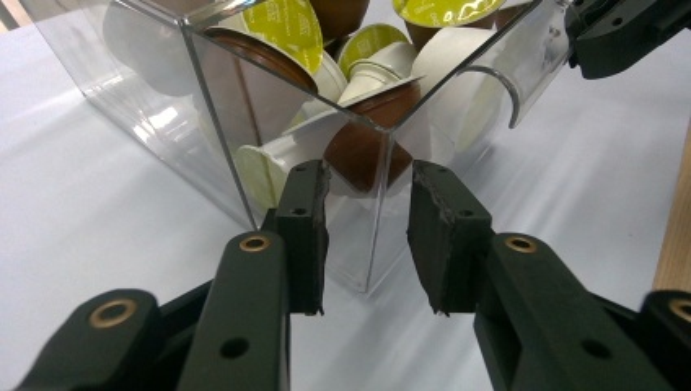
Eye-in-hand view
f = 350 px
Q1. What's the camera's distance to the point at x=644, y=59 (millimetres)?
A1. 292 mm, roughly.

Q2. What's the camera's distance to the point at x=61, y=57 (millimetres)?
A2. 227 mm, roughly.

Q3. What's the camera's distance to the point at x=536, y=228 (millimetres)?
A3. 185 mm, roughly.

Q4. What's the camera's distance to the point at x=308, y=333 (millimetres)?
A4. 151 mm, roughly.

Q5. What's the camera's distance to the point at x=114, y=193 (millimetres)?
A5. 201 mm, roughly.

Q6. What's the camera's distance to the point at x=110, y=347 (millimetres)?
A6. 51 mm, roughly.

